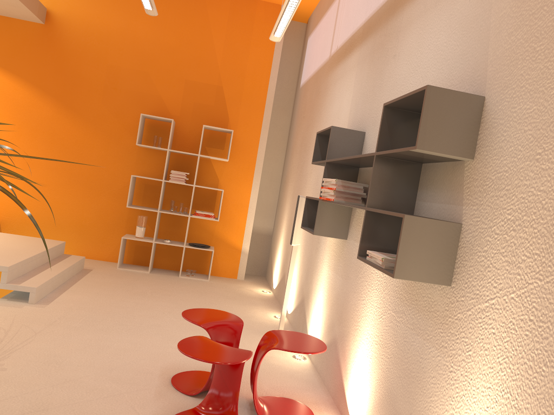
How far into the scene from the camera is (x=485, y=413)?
1.64 m

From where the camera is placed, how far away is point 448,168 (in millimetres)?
2154

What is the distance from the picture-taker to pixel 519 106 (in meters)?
1.72

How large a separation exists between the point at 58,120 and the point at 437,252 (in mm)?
5732

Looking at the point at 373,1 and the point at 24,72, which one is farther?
the point at 24,72

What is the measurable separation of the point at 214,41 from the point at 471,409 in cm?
584

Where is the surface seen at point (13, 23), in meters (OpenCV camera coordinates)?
(-3.37, -2.36, 6.14)

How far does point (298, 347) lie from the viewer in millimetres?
2779

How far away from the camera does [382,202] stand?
2.41 meters

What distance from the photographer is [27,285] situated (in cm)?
419

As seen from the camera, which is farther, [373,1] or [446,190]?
[373,1]

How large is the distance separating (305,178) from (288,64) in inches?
102

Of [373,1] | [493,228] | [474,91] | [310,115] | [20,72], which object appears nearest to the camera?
[493,228]

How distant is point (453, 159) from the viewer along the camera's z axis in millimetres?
2057

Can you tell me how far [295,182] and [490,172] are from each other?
4.15 metres

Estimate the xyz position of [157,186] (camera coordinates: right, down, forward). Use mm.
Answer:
(-1626, -290, 6509)

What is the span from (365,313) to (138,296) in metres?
2.91

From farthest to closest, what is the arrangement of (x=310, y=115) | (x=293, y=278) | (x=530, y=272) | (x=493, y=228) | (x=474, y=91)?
(x=310, y=115)
(x=293, y=278)
(x=474, y=91)
(x=493, y=228)
(x=530, y=272)

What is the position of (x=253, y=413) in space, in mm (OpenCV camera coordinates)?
(-140, 1224, 2845)

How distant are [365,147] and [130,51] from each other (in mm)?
4267

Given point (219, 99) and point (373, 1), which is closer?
point (373, 1)

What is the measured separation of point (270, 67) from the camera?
6624 mm

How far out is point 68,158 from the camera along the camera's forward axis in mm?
6331
